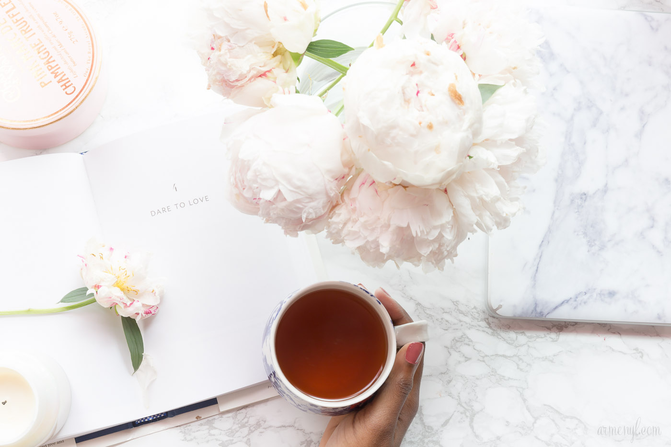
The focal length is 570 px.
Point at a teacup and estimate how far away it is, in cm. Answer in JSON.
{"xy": [329, 344], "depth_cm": 41.1}
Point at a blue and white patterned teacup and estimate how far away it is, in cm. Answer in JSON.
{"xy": [351, 402], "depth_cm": 36.3}
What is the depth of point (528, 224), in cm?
45.6
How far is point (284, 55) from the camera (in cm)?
28.0
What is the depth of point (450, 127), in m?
0.234
